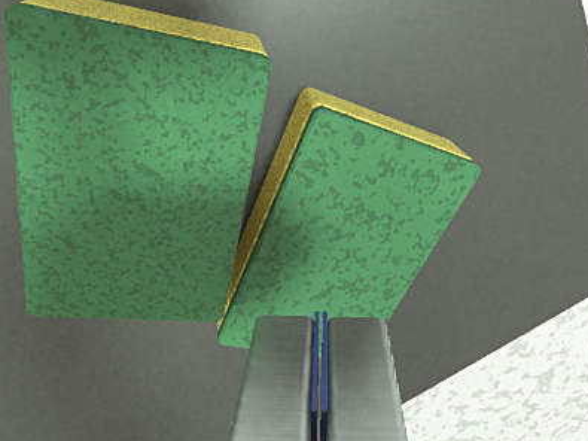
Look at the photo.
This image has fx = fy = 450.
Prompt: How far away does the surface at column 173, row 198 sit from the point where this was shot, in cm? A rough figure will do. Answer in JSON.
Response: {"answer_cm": 15}

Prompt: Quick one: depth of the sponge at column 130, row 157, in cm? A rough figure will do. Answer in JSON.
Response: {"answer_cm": 14}

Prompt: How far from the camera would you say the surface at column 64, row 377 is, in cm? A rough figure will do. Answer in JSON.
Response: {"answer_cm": 24}

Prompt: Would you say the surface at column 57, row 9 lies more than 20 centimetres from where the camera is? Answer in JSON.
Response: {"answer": false}

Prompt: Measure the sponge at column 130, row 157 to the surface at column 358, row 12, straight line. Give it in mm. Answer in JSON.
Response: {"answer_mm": 96}

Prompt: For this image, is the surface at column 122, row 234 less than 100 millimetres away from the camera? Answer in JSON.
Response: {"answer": false}

